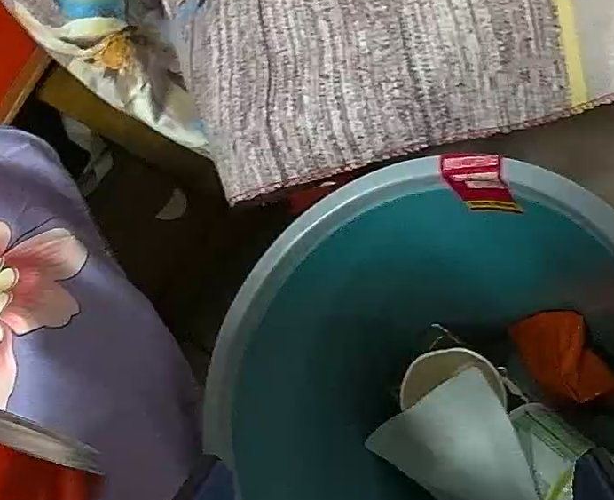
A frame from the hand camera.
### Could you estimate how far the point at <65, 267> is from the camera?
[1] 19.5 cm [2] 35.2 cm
2

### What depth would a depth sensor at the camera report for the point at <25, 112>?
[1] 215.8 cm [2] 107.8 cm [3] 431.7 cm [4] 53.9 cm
4

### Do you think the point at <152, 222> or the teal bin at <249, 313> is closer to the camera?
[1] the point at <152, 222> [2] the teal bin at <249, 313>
2

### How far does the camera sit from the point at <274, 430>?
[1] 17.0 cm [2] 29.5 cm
2

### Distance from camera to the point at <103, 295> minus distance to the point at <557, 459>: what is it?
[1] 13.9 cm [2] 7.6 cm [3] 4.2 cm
2

